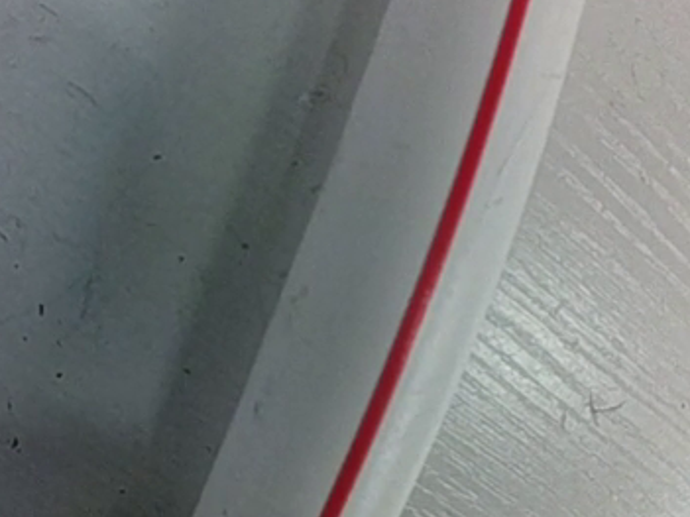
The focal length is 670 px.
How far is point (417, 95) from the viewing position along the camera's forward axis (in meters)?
0.09

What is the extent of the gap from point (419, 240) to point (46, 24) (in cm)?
5.8

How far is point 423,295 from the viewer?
0.09m

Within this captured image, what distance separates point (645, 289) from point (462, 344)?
1.36 inches

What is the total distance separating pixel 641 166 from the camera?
99mm

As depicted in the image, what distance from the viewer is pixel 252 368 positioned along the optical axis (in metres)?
0.09

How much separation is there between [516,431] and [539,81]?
0.168 ft

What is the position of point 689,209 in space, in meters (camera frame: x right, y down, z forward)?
(0.058, -0.007, 0.102)

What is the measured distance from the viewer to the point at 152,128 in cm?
8.6

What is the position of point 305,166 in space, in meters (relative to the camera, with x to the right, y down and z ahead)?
(-0.005, -0.012, 0.090)

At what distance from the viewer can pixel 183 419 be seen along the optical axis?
0.293 ft

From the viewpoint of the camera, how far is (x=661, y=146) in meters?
0.10

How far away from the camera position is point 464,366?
0.315ft

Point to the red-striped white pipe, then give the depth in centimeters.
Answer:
(415, 274), 8.5 centimeters

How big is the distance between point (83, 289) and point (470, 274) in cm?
5.2
